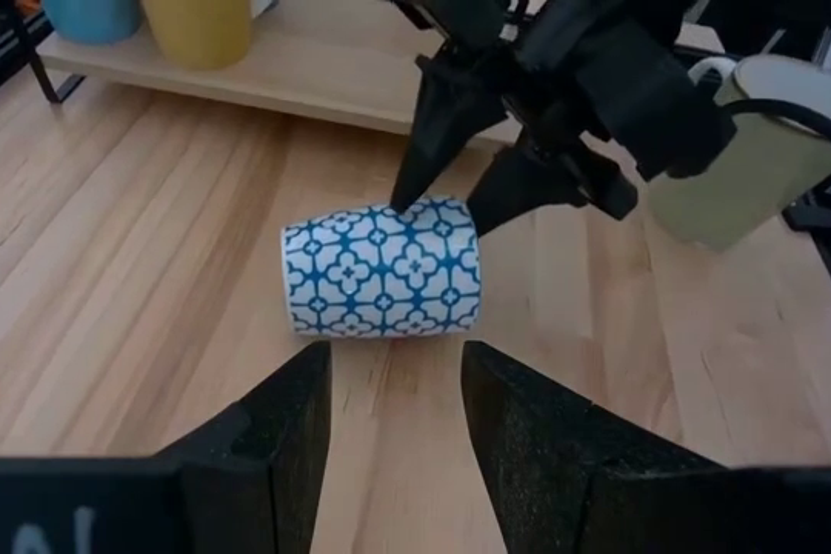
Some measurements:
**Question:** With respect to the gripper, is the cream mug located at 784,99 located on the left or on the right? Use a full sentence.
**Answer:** Relative to the end effector, the cream mug located at 784,99 falls on the right.

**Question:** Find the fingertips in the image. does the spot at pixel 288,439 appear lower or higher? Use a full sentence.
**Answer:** In the image, the spot at pixel 288,439 appears lower than the fingertips.

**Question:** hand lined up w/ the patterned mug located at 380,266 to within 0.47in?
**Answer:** no

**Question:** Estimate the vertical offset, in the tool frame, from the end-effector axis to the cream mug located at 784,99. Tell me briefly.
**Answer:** Go 2.3in up.

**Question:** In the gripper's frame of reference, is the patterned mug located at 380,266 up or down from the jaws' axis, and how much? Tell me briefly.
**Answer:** Move 1.1in down.

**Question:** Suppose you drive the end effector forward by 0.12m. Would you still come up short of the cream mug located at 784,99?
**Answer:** yes

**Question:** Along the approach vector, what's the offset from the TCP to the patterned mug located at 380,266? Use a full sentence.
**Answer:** The remaining forward travel before the fingers are even with the patterned mug located at 380,266 is 6.1in.

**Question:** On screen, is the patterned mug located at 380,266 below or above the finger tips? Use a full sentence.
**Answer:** The patterned mug located at 380,266 appears above the finger tips in the image.

